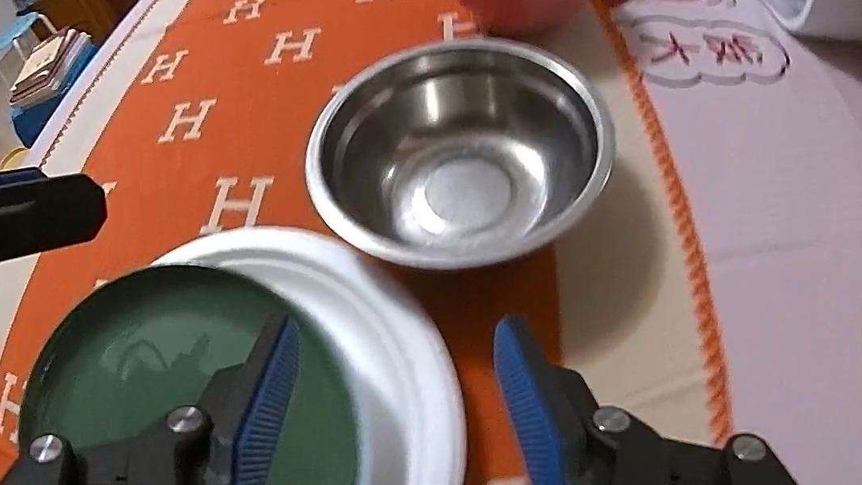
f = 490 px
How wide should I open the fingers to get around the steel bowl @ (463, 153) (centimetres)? 14.9
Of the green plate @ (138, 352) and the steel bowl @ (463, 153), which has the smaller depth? green plate
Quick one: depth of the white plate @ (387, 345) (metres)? 0.210
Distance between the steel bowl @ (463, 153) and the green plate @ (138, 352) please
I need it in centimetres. 21.0
